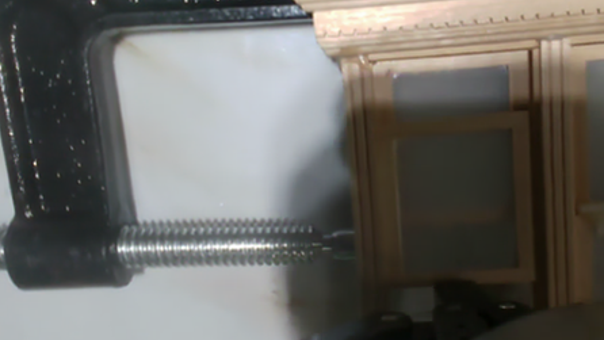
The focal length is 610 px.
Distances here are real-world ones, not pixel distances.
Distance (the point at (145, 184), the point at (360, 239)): 0.09 m.
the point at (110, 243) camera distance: 0.22 m.
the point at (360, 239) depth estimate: 0.21 m.
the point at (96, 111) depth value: 0.22 m.
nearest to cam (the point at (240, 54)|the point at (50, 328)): The point at (240, 54).
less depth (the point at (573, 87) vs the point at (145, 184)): The point at (573, 87).
